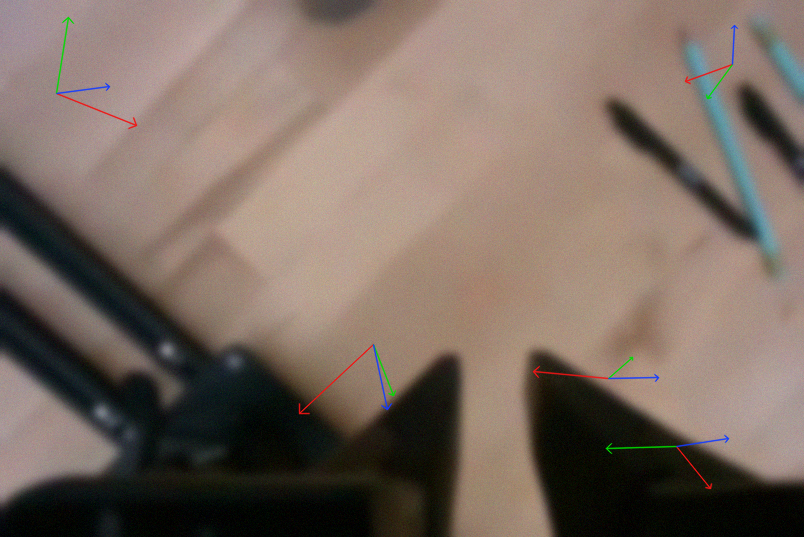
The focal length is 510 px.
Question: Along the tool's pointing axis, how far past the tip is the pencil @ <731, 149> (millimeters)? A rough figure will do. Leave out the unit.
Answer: 261

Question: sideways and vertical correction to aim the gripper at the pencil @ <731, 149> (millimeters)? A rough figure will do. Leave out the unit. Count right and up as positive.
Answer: [193, 26]

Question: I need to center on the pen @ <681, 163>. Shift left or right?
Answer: right

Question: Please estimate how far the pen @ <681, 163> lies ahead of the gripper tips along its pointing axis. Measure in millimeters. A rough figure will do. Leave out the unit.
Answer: 250

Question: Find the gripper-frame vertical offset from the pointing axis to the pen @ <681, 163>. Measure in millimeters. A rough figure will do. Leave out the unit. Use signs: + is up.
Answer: 18

